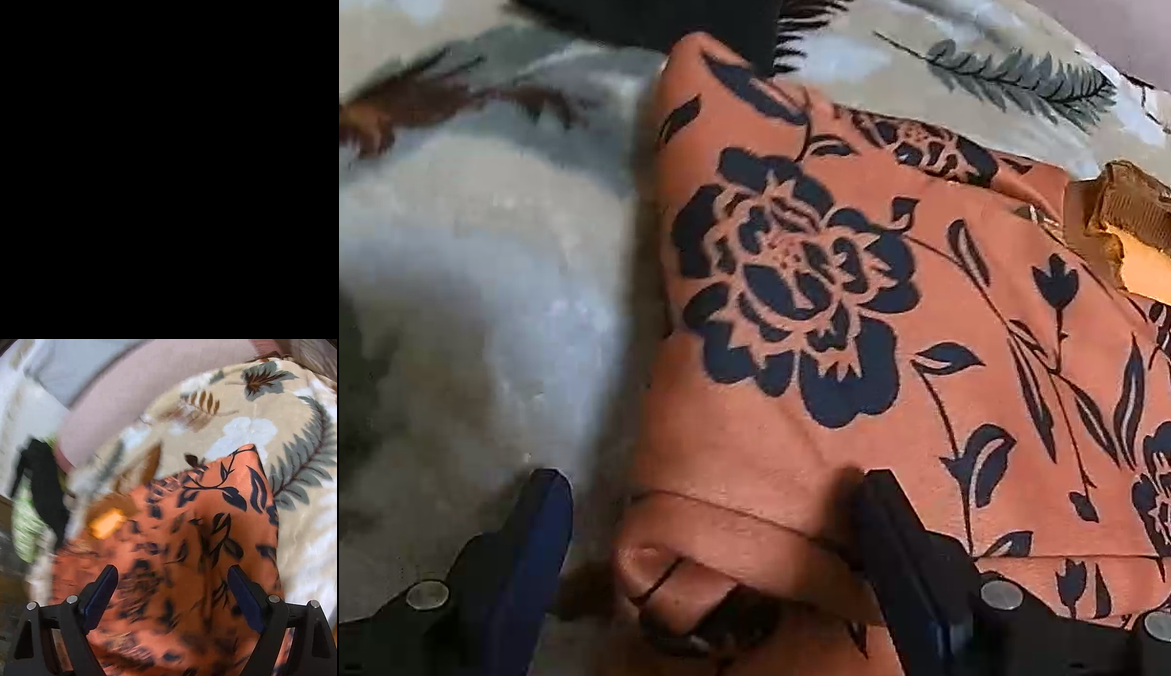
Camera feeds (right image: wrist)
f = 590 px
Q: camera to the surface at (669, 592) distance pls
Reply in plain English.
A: Looks like 9.6 cm.
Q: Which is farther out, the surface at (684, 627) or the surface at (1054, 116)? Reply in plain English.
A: the surface at (1054, 116)
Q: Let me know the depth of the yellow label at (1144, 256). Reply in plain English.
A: Estimated at 26.3 cm.
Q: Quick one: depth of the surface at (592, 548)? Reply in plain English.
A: I'd estimate 10.9 cm.
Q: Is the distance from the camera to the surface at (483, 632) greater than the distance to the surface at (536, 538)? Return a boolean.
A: false
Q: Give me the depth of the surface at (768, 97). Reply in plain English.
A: Estimated at 17.0 cm.
